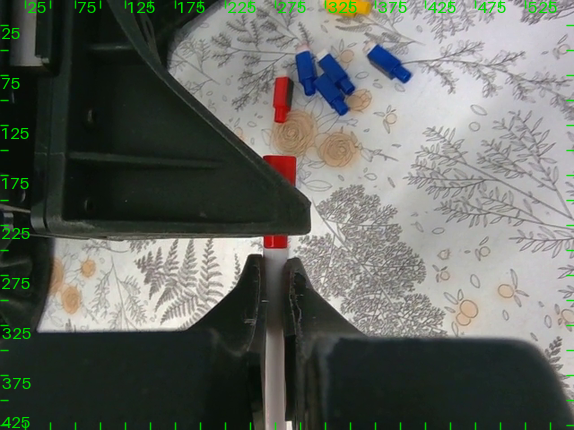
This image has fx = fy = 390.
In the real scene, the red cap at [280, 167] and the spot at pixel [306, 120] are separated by 170 mm, point to point.
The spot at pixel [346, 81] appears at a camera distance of 287 mm.
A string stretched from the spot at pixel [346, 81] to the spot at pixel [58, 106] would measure 216 mm.
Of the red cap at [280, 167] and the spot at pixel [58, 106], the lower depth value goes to the spot at pixel [58, 106].
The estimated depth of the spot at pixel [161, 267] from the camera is 348 mm.
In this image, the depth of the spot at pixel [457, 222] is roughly 254 mm.
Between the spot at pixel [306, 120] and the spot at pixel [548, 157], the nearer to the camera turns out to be the spot at pixel [548, 157].
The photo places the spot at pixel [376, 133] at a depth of 284 mm.
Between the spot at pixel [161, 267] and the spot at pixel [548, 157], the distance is 307 mm.
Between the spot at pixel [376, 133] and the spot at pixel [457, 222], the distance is 85 mm.
